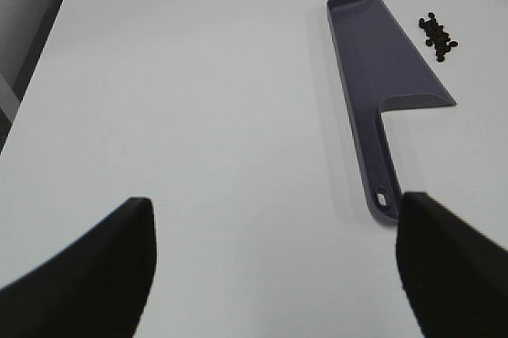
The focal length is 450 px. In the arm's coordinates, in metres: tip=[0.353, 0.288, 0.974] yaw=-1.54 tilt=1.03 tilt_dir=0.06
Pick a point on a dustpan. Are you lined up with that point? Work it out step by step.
Dustpan: at (386, 83)
Where the gripper would land if lowered straight down: below the picture
Offset right in the picture: about 0.120 m
Offset up in the picture: about 0.276 m
Picture right, in the arm's axes = (cos(yaw), sin(yaw)) = (cos(-1.54), sin(-1.54)) = (0.031, -1.000)
Picture up, in the arm's axes = (-sin(yaw), cos(yaw)) = (1.000, 0.031)
Move = offset right * picture right + offset up * picture up = 0.120 * (0.031, -1.000) + 0.276 * (1.000, 0.031) = (0.280, -0.111) m
Target = tip + move = (0.353, 0.288) + (0.280, -0.111) = (0.633, 0.177) m
Distance to move = sqrt(0.280^2 + (-0.111)^2) = 0.301 m
Lined up (within 0.02 m)? 0.301 >= 0.02, so no
